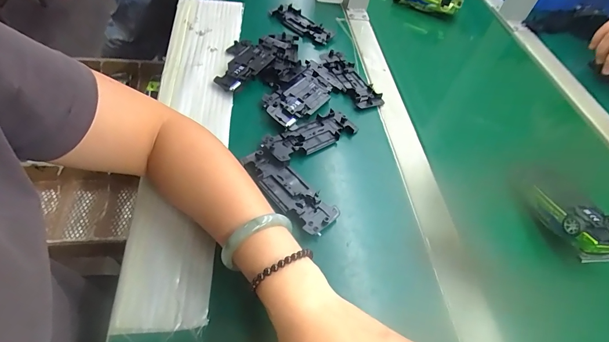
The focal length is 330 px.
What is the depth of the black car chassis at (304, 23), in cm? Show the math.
Edges: (277, 7), (327, 43)
Actual size ≈ 10.5 cm
Apparent size = √((327 − 277)² + (43 − 7)²) = 62 px
Depth = focal length × actual size ÷ apparent size = 330 × 10.5 ÷ 62 = 55.9 cm
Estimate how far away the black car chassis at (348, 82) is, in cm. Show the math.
Edges: (325, 53), (375, 107)
Actual size ≈ 10.8 cm
Apparent size = √((375 − 325)² + (107 − 53)²) = 74 px
Depth = focal length × actual size ÷ apparent size = 330 × 10.8 ÷ 74 = 48.2 cm
